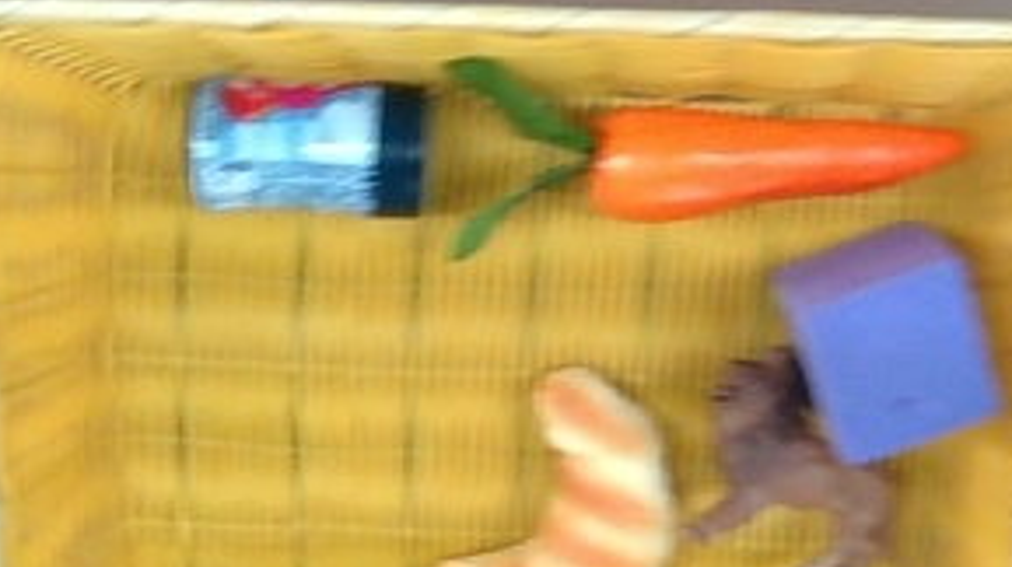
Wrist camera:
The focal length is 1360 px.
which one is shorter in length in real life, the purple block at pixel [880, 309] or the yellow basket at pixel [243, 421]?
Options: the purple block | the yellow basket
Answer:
the purple block
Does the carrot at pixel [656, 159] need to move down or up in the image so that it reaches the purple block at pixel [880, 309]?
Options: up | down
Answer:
down
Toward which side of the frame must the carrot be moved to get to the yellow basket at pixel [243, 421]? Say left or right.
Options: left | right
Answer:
left
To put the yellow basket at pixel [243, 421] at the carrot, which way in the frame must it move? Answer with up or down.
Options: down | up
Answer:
up
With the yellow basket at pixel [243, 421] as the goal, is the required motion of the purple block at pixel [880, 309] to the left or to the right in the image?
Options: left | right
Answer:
left
